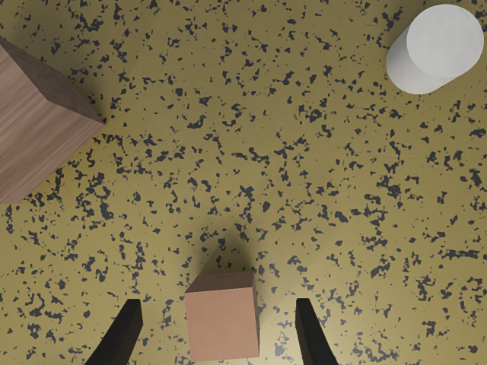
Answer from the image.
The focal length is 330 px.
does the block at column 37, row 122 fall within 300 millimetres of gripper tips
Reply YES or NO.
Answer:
YES
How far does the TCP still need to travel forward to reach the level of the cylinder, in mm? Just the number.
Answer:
86
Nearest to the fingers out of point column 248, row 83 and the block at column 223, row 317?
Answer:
block at column 223, row 317
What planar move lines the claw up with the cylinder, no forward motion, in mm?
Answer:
right 116, up 103
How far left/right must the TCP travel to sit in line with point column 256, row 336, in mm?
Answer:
right 17
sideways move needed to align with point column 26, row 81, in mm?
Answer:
left 98
